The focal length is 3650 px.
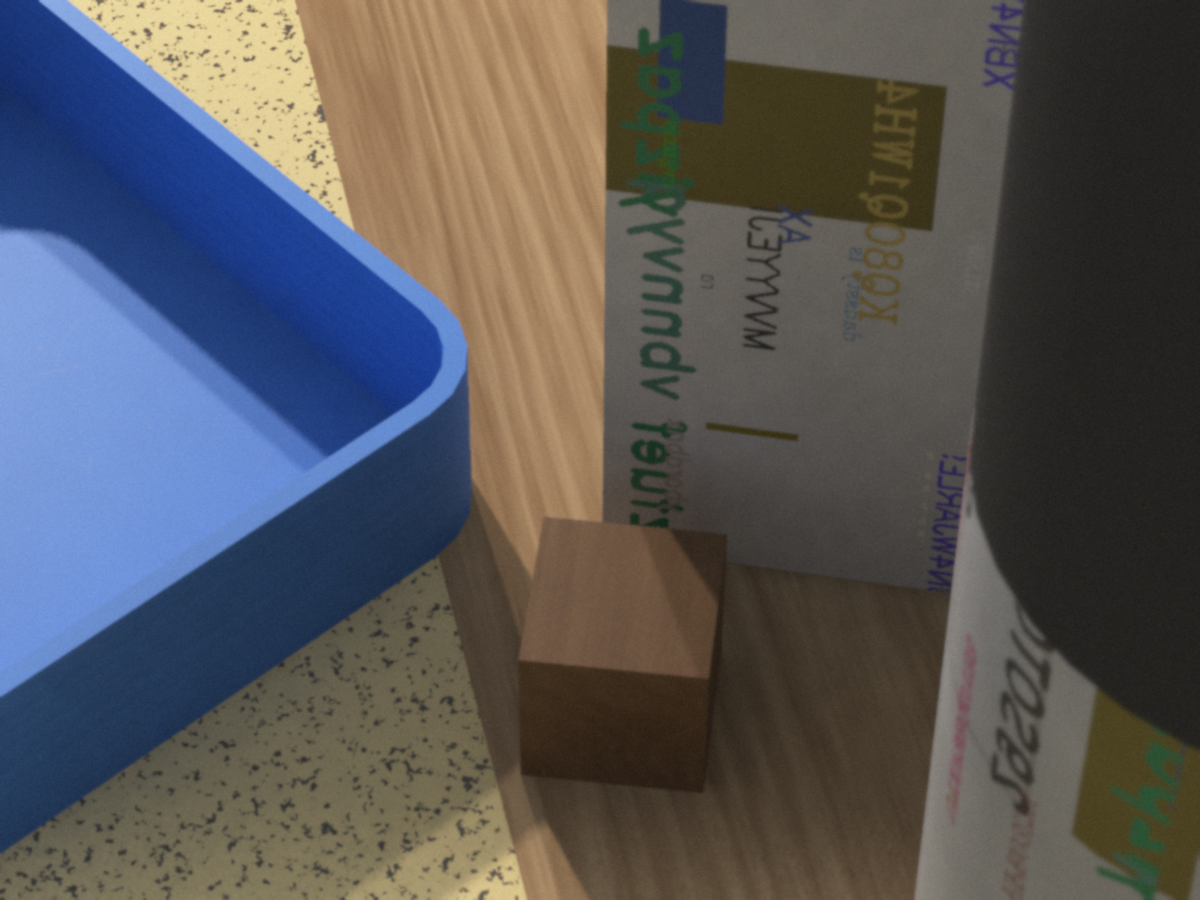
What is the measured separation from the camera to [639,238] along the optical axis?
0.545 m

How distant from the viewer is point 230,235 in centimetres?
62.7

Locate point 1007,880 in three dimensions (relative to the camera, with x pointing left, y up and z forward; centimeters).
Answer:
(-4.7, -5.0, 42.1)

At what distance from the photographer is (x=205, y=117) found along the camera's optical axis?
2.024 ft

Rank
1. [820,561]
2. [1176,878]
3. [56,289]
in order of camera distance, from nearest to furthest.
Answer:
[1176,878] → [820,561] → [56,289]

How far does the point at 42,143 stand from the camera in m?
0.658

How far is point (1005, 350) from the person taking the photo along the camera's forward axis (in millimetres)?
376

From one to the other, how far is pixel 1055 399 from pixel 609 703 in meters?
0.197

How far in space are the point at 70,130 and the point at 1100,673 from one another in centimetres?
32.1

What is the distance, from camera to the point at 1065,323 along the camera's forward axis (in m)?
0.357

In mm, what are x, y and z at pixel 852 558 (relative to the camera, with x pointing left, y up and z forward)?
(-41, -18, 590)

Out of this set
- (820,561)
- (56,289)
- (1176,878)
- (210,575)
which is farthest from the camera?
(56,289)

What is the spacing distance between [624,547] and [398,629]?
47 millimetres

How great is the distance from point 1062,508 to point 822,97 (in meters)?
0.156

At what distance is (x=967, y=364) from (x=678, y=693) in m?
0.066

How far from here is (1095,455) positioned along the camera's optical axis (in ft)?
1.188

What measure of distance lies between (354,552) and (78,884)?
6.9 centimetres

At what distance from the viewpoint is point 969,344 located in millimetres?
549

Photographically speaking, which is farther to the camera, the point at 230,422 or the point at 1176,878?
the point at 230,422

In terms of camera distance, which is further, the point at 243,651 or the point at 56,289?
the point at 56,289

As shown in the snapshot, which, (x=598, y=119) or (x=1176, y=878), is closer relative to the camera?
(x=1176, y=878)

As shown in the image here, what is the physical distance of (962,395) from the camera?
557 mm

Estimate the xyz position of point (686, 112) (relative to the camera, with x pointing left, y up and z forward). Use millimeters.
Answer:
(-12, 48, 524)
